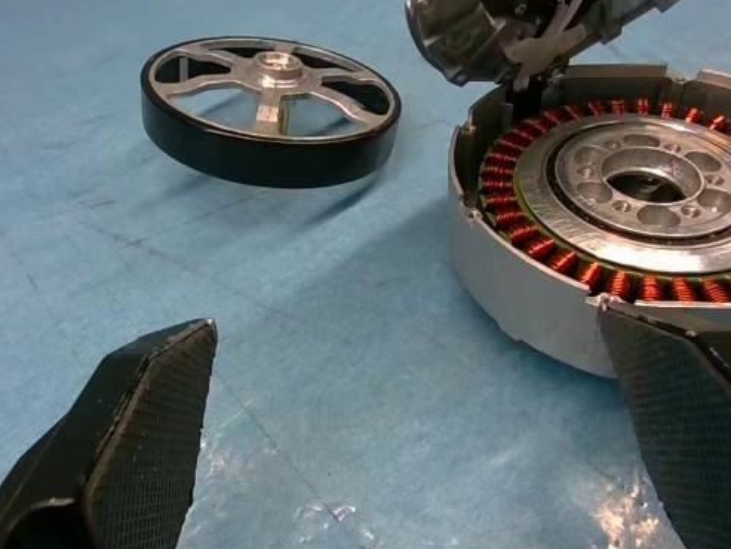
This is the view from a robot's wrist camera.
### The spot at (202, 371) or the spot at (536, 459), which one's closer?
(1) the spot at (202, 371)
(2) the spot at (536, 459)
1

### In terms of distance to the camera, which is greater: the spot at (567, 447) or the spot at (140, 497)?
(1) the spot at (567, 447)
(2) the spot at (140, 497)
1

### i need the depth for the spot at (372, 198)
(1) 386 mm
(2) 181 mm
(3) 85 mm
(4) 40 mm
2

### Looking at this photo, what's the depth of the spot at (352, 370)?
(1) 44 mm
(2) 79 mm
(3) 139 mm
3

